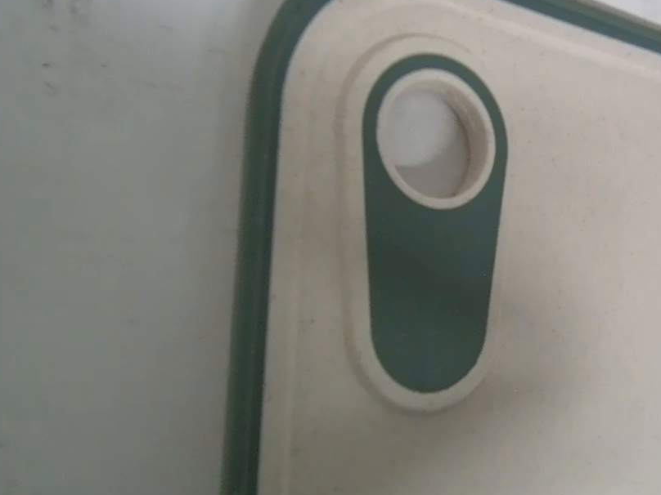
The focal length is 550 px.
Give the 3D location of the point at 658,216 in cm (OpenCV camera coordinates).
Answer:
(8.8, -0.8, 13.1)

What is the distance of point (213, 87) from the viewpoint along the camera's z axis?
11.2cm

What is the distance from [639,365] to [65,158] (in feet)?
0.425

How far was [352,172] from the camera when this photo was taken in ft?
0.374

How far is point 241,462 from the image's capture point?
107 millimetres

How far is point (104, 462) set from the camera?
104mm

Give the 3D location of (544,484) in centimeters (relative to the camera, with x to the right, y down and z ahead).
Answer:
(5.0, 5.3, 11.9)

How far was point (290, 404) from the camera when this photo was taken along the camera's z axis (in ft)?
0.360

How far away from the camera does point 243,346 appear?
4.28 inches

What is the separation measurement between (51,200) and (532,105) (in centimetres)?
9.7

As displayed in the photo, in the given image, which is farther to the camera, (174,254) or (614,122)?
(614,122)

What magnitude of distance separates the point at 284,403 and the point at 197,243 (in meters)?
0.032

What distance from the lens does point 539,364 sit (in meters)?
0.121

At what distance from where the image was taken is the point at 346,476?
0.364ft

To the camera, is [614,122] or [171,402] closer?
[171,402]

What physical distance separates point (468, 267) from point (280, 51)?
2.18 inches

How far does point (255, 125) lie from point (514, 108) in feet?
0.191

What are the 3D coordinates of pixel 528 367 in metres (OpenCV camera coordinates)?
(0.046, 0.027, 0.121)

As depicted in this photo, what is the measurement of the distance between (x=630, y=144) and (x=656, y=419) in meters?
0.069

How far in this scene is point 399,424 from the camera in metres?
0.114
